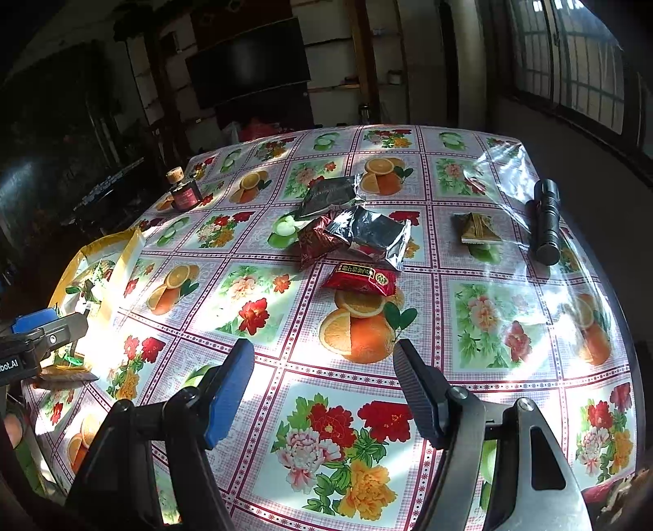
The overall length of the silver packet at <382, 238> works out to 8.7 cm.
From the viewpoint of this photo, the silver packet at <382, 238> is 25.2 cm away.
